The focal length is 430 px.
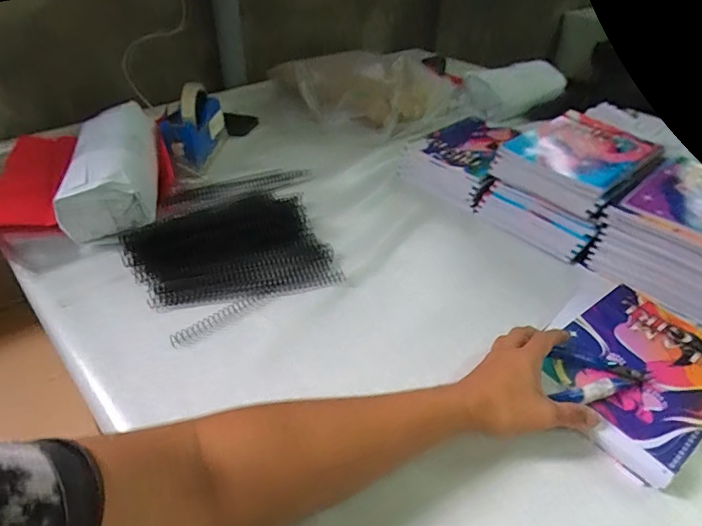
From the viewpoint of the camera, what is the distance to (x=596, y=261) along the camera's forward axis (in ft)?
1.881

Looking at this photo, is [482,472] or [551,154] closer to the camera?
[482,472]

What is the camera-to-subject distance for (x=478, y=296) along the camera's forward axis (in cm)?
53.9

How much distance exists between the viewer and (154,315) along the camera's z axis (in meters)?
0.476

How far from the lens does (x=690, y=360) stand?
1.464ft

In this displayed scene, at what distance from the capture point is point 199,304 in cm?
49.6

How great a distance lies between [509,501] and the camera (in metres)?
0.346

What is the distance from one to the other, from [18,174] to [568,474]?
35.12 inches

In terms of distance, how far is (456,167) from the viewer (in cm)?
68.0

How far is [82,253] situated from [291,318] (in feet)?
0.954

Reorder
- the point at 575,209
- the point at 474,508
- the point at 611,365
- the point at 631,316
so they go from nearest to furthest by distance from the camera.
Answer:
the point at 474,508 → the point at 611,365 → the point at 631,316 → the point at 575,209

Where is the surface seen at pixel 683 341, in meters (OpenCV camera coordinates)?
(0.359, 0.085, 0.466)

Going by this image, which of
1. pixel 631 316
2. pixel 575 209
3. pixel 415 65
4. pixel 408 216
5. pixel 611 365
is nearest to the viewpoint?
pixel 611 365

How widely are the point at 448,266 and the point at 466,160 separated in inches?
8.67

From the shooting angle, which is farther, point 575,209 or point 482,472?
point 575,209

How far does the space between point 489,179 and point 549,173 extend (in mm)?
89

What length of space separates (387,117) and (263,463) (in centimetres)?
70.3

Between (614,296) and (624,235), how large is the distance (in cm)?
7.9

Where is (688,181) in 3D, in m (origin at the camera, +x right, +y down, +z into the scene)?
(0.433, -0.104, 0.555)

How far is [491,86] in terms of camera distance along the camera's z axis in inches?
36.87

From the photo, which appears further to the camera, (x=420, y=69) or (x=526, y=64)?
(x=526, y=64)

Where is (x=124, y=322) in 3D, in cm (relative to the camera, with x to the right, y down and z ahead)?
(-24.4, 6.4, 46.5)

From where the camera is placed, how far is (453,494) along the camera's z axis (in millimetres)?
344
